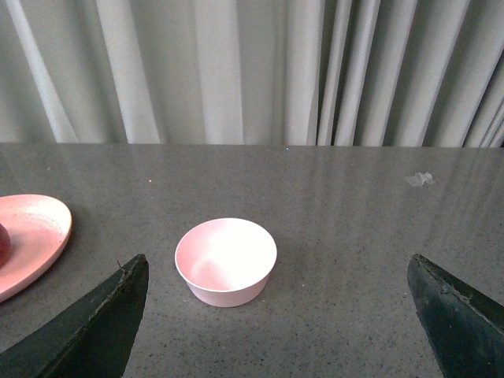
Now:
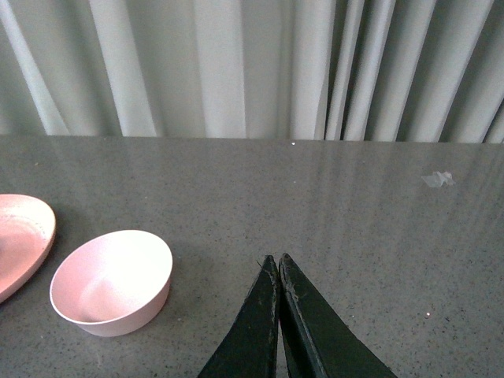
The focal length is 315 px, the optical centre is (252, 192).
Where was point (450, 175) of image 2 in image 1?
[430, 175]
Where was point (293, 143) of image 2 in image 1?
[287, 148]
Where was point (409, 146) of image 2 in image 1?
[394, 151]
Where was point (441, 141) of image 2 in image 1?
[424, 145]
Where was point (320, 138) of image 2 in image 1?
[312, 144]
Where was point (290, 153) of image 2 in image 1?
[285, 158]
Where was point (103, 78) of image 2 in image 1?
[110, 89]
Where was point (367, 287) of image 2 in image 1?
[352, 272]
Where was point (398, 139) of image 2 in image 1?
[385, 144]
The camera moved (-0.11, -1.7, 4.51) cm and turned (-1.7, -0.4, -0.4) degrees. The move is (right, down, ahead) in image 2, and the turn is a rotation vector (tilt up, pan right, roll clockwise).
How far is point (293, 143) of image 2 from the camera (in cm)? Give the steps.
Same point in image 1: (287, 148)
Lens distortion: small
With the camera's turn undone = (287, 148) rotated by (1.7, 0.4, 0.4) degrees = (290, 139)
Shift in y = 139 − 143 = -4 px, too small to triangulate
Depth ≈ 66.8 cm
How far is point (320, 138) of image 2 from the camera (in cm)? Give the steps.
Same point in image 1: (312, 144)
Lens distortion: small
With the camera's turn undone = (312, 144) rotated by (1.7, 0.4, 0.4) degrees = (315, 135)
Shift in x = 315 − 320 = -5 px, too small to triangulate
Depth ≈ 66.1 cm
